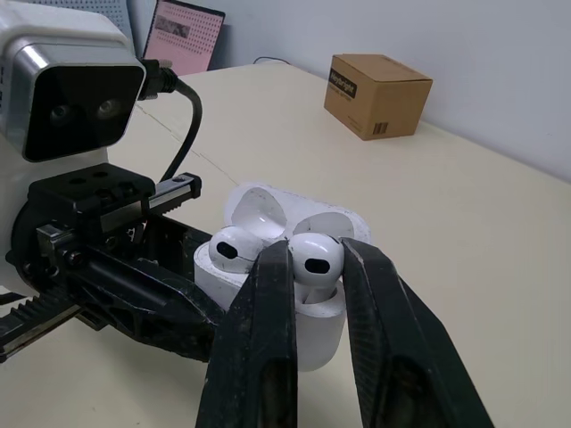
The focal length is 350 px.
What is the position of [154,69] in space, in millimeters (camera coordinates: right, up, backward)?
(-55, 62, -145)

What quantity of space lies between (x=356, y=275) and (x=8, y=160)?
0.124 meters

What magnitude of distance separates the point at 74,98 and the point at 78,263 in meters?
0.056

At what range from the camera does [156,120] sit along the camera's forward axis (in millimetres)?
534

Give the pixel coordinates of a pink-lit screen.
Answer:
(183, 37)

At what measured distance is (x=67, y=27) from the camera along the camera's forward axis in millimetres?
108

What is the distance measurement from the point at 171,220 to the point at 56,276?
4.7 centimetres

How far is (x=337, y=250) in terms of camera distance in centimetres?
9.4

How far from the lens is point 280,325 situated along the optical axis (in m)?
0.063

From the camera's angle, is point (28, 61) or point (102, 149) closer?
point (28, 61)

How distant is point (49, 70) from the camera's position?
10.0 cm

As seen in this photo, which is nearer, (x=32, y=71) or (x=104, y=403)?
(x=32, y=71)

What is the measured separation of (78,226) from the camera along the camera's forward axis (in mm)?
121

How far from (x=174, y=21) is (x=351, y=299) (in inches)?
45.18

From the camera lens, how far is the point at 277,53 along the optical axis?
34.80 inches

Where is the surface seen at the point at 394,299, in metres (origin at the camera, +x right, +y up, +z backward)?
(0.021, -0.016, -0.069)

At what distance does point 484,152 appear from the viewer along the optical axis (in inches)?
22.69
